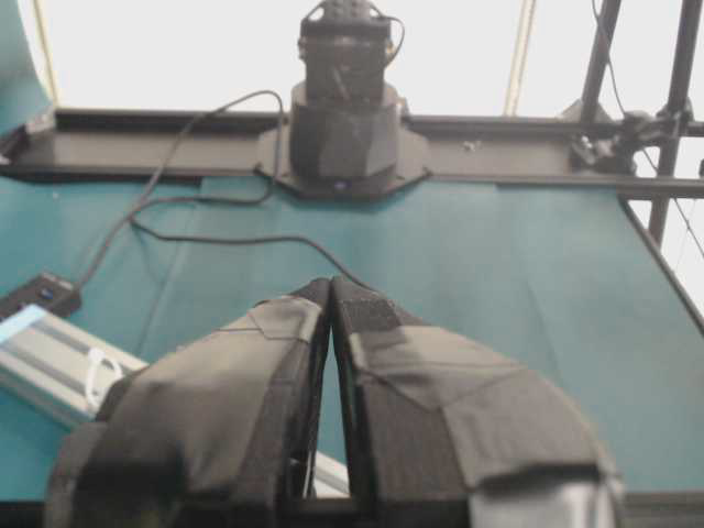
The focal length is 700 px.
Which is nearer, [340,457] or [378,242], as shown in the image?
[340,457]

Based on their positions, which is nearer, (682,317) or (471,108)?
(682,317)

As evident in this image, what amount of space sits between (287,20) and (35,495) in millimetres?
1069

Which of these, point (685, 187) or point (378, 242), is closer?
point (378, 242)

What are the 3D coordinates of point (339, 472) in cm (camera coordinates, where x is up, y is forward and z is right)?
(-12.7, 41.5, 0.0)

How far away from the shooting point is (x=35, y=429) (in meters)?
0.487

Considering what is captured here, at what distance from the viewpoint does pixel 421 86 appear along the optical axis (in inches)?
54.76

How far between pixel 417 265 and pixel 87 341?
0.969 ft

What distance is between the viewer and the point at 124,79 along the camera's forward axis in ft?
4.528

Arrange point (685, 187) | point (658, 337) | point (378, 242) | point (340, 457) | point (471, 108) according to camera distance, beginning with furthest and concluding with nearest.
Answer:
point (471, 108) > point (685, 187) > point (378, 242) > point (658, 337) > point (340, 457)

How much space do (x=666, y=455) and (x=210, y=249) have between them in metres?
0.424

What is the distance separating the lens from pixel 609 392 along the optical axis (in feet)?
1.696

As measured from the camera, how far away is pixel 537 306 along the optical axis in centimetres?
60.2

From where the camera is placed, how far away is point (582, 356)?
0.549 m

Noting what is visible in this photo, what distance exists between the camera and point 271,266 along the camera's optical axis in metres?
0.649

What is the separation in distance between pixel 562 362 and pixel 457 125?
45.1cm

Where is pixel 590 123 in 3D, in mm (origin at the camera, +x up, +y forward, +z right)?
(174, 902, 324)

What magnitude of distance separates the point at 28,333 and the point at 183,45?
0.927 meters

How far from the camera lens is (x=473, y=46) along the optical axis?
4.394 ft

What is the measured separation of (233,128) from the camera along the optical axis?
899 millimetres

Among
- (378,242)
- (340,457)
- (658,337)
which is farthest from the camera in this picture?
(378,242)

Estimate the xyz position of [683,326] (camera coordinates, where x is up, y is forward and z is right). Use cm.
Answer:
(-5.6, 58.2, 28.8)

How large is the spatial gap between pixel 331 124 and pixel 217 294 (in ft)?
0.738
